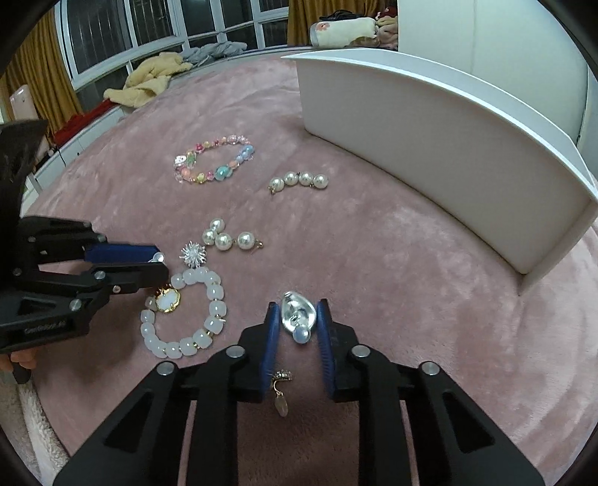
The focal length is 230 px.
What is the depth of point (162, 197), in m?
0.18
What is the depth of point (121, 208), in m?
0.18
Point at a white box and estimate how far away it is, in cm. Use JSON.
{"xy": [455, 137], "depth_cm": 11.0}
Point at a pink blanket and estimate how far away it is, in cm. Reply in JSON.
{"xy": [420, 289], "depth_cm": 12.0}
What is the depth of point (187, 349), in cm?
11.2
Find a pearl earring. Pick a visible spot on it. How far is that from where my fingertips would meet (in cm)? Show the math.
Where the fingertips would meet: pixel (300, 312), depth ~ 12.9 cm
Pearl earring: pixel (318, 181), depth ~ 17.5 cm
Ahead = object depth - fingertip depth = 17.5 - 12.9 = 4.6 cm
Right of the fingertips ~ 1.5 cm
Down from the fingertips ~ -8.9 cm
Total distance = sqrt(ahead**2 + right**2 + down**2) = sqrt(4.6**2 + 1.5**2 + (-8.9)**2) = 10.1 cm
